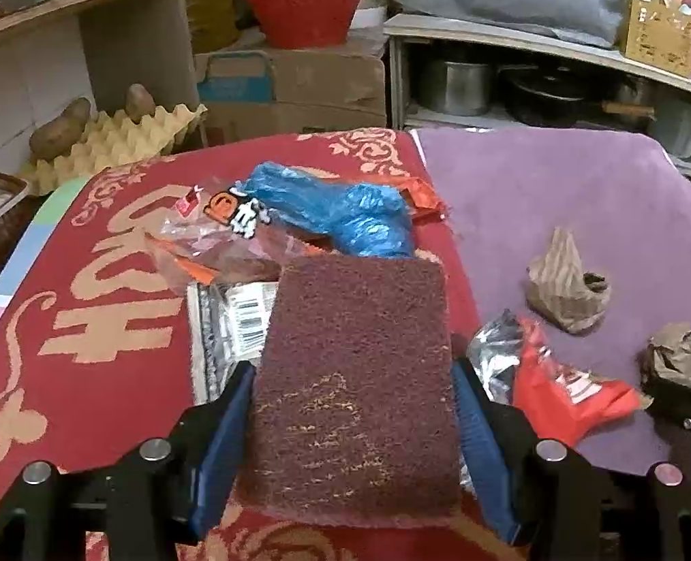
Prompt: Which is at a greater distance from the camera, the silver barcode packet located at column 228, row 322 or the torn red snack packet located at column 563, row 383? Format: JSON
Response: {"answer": "silver barcode packet"}

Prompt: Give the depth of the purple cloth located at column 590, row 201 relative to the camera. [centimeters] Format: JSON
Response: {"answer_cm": 32}

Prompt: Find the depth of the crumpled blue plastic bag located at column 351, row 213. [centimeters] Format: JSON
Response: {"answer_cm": 25}

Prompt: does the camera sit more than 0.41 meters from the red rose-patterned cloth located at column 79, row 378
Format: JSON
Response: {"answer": false}

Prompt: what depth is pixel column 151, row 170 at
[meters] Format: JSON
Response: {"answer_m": 0.38}

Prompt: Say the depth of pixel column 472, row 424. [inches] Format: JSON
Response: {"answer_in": 4}

